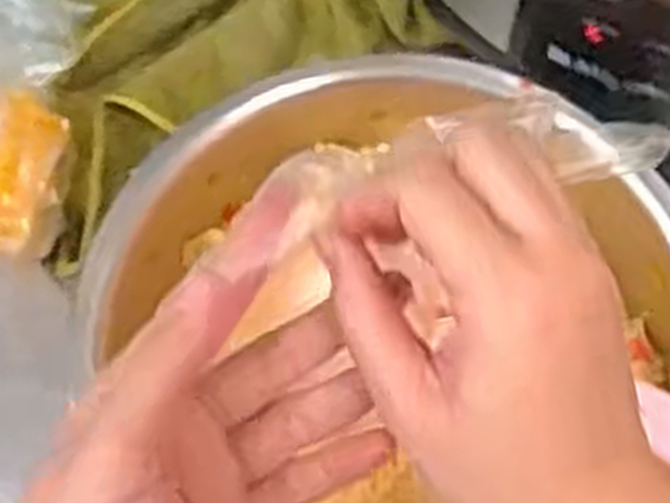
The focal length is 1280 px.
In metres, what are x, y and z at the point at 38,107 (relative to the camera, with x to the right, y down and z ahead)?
(-0.157, -0.076, 0.669)

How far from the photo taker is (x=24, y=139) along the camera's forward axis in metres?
0.663

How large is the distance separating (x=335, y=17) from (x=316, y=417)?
1.173 ft

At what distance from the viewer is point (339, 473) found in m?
0.407

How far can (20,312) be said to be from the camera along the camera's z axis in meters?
0.659

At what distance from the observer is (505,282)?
1.165ft

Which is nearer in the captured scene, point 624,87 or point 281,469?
point 281,469

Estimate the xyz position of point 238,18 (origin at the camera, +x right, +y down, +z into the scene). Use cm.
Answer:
(-5.4, -12.9, 70.4)

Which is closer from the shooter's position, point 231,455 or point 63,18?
point 231,455

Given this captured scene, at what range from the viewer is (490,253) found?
36.0 centimetres

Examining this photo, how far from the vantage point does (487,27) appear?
2.244 feet

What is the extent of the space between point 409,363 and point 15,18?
40.9cm

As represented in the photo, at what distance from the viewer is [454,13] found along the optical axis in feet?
2.258

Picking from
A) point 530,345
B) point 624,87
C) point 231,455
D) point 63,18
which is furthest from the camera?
point 63,18

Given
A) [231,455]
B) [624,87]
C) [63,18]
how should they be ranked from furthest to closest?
[63,18], [624,87], [231,455]

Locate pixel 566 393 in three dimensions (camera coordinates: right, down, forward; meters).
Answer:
(0.064, 0.039, 0.360)

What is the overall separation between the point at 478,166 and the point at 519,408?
0.071m

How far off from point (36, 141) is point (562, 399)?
1.270 feet

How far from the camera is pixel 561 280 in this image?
0.359 metres

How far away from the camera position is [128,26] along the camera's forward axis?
2.333 feet

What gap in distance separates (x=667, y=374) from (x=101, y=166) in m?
0.318

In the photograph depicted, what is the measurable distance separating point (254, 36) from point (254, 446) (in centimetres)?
35.1

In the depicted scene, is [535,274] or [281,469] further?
[281,469]
